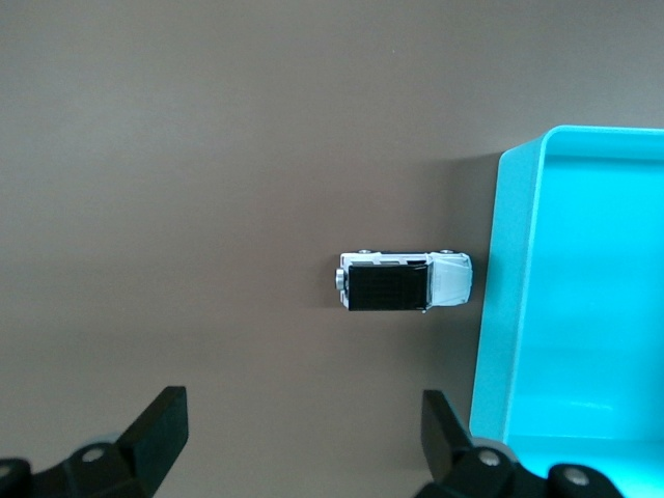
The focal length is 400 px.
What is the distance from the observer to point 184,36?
0.367m

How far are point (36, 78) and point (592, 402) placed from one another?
64.7 cm

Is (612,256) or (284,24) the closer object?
(284,24)

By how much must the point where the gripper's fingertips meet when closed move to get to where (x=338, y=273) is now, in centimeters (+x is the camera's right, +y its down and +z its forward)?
(1.5, -3.9, 20.6)

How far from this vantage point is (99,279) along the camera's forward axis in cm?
40.6

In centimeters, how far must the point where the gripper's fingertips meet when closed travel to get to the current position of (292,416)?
29.5

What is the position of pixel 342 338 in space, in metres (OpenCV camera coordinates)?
(0.009, 0.091, 0.417)

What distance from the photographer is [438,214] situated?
1.297 feet

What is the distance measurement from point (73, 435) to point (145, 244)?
9.20 inches

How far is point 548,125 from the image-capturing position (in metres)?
0.379

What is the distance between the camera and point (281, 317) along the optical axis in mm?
413

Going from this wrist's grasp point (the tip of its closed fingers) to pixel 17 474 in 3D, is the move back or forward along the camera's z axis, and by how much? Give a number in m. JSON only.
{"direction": "back", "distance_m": 0.066}

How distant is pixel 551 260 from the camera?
1.318 ft

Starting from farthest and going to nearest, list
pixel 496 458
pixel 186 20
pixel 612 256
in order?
pixel 612 256 > pixel 186 20 > pixel 496 458

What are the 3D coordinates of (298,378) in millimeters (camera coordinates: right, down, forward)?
(-38, 135, 424)

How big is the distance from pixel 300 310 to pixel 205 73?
0.806 ft

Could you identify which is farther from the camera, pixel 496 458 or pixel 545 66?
pixel 545 66

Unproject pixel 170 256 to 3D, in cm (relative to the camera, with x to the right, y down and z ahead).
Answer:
(-16.5, 0.6, 40.2)

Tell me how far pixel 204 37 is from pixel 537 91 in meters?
0.314

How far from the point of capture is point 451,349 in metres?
0.419

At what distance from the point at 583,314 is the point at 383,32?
34.3 cm

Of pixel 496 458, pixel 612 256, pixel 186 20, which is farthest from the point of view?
pixel 612 256

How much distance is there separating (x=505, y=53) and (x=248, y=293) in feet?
1.103

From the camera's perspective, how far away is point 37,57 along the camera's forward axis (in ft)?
1.214

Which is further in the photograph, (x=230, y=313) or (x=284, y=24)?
(x=230, y=313)

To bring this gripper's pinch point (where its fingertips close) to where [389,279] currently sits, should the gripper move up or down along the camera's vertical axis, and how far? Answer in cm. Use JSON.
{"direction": "up", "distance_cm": 3.4}

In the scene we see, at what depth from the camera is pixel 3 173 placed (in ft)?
1.274
